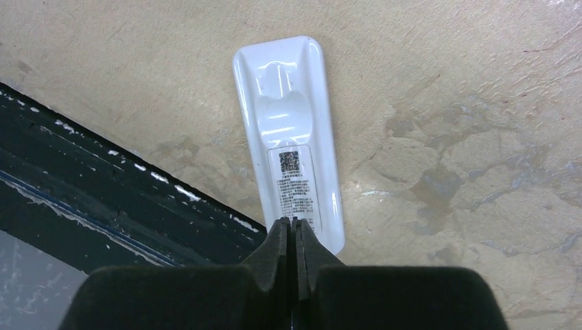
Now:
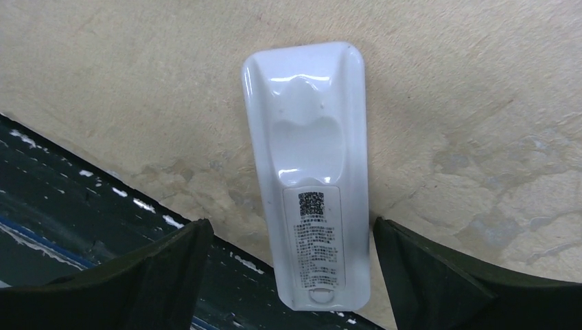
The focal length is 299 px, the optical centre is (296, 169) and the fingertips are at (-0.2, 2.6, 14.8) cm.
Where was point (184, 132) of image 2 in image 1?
[191, 114]
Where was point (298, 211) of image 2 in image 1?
[279, 168]
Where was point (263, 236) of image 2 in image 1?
[256, 199]
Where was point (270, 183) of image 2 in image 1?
[258, 148]
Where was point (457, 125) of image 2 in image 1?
[400, 97]
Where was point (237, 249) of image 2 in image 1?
[236, 211]
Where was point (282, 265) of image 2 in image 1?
[271, 217]
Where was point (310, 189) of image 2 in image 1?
[288, 149]
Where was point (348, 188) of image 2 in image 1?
[317, 148]
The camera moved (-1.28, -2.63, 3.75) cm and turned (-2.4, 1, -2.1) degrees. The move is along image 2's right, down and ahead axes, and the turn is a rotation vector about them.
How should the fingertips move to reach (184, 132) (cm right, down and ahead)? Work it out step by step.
Same point in image 1: (191, 114)
Lens distortion: small
Corrected for the turn = (191, 114) rotated by (2.4, -1, 2.1) degrees = (186, 97)
Shift in y = 97 - 132 = -35 px
Pixels from centre = 97 - 169 = -72 px
Depth = (focal length * move down - pixels from centre * move ahead) / shift = (299 * (-2.63) - (-72) * 3.75) / (-35) = (-786.37 - (-270)) / (-35) = -516.37 / (-35) = 14.8 cm
Right of the camera = (x - centre x) * depth / focal length = (184 - 296) * 14.8 / 299 = -5.5 cm
Down from the camera = (y - centre y) * depth / focal length = (132 - 169) * 14.8 / 299 = -1.8 cm
Offset = (right, down, depth) - fingertips = (-5.5, -1.8, 14.8) - (-0.2, 2.6, 14.8) = (-5.3, -4.4, 0.0) cm
Between the fingers? no
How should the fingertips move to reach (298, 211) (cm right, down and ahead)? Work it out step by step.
Same point in image 1: (279, 168)
Lens distortion: small
Corrected for the turn = (279, 168) rotated by (2.4, -1, 2.1) degrees = (274, 155)
Shift in y = 155 - 211 = -56 px
Pixels from centre = 155 - 169 = -14 px
Depth = (focal length * move down - pixels from centre * move ahead) / shift = (299 * (-2.63) - (-14) * 3.75) / (-56) = (-786.37 - (-52.5)) / (-56) = -733.87 / (-56) = 13.1 cm
Right of the camera = (x - centre x) * depth / focal length = (298 - 296) * 13.1 / 299 = 0.1 cm
Down from the camera = (y - centre y) * depth / focal length = (211 - 169) * 13.1 / 299 = 1.8 cm
Offset = (right, down, depth) - fingertips = (0.1, 1.8, 13.1) - (-0.2, 2.6, 14.8) = (0.3, -0.8, -1.7) cm
Between the fingers? maybe
